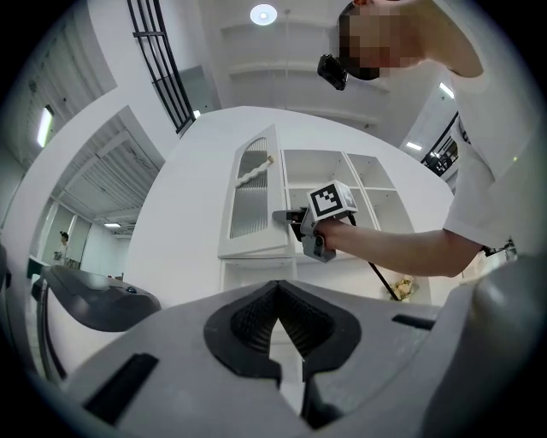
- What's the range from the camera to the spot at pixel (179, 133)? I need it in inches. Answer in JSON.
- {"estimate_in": 61}
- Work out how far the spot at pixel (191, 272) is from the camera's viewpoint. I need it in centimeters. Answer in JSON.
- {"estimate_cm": 67}
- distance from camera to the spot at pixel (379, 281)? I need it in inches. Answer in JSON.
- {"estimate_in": 25}
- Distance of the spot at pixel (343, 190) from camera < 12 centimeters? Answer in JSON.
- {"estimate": false}
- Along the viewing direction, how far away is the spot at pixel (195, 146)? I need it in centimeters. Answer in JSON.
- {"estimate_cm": 127}
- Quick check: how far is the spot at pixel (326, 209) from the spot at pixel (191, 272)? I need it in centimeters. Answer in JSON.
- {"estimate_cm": 82}
